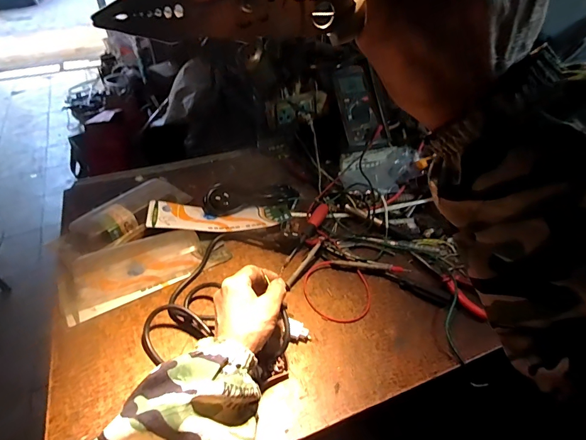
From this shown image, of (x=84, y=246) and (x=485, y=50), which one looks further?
(x=84, y=246)

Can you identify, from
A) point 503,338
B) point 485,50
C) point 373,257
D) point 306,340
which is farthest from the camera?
point 373,257

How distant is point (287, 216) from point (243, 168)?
0.215m

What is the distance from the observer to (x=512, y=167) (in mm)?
192

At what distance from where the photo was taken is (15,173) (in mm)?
2255

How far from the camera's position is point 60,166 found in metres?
2.328

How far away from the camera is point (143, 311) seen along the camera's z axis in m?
0.518

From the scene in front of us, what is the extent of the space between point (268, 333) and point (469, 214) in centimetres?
26.6

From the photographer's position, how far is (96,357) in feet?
1.525

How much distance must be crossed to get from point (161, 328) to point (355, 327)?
0.270 metres

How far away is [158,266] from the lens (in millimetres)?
578

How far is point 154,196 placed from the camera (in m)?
0.689

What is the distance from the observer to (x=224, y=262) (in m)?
0.597

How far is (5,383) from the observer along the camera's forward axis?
1.244 metres

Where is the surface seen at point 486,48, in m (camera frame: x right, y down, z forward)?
(0.090, -0.080, 0.169)

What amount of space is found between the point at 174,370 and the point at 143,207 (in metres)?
0.368

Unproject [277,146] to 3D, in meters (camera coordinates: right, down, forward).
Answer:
(-0.036, -0.172, 0.847)

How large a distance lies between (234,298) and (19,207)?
85.52 inches

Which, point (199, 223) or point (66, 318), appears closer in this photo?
point (66, 318)

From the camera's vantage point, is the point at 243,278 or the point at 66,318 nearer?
the point at 243,278

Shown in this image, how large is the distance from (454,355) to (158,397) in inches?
14.52

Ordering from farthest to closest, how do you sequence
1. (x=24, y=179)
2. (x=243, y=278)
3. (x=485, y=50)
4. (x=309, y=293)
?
(x=24, y=179) > (x=309, y=293) > (x=243, y=278) > (x=485, y=50)

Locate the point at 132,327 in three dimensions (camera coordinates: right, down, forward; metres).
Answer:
(-0.220, 0.147, 0.499)
